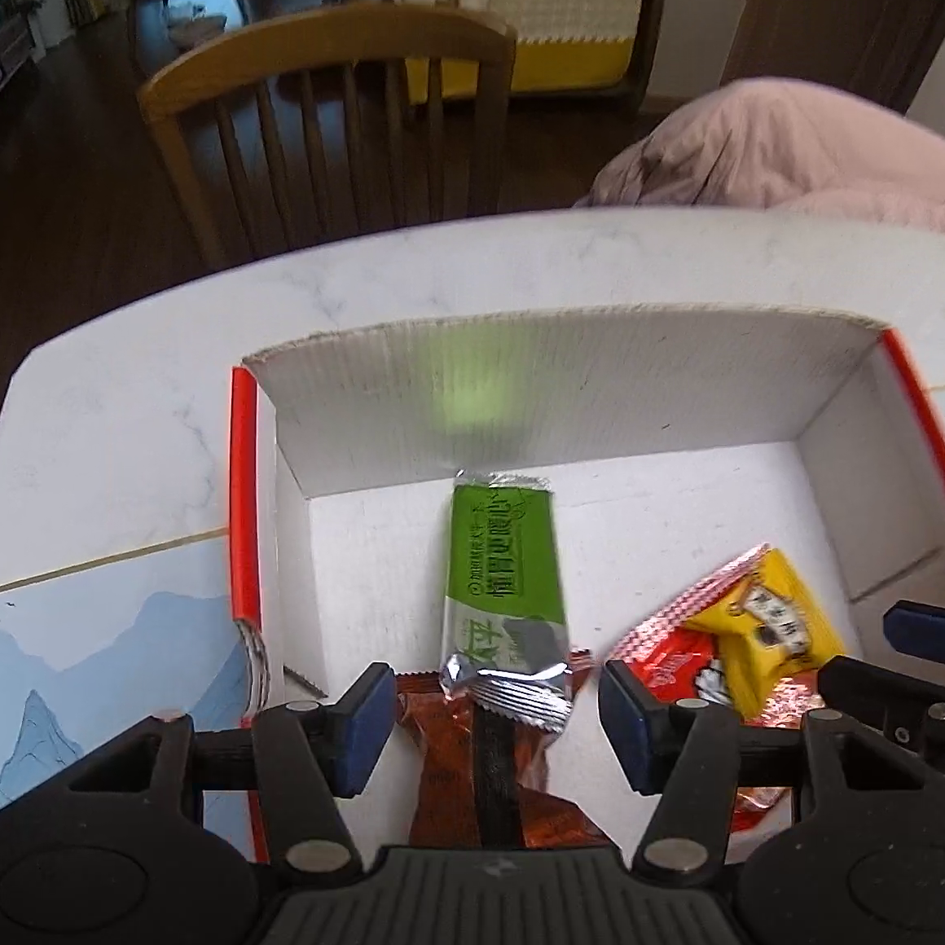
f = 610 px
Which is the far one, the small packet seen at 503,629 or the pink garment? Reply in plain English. In terms of distance to the camera, between the small packet seen at 503,629 and the pink garment the larger belongs to the pink garment.
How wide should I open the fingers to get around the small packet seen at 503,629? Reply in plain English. The small packet seen at 503,629 has a width of 4.5 cm.
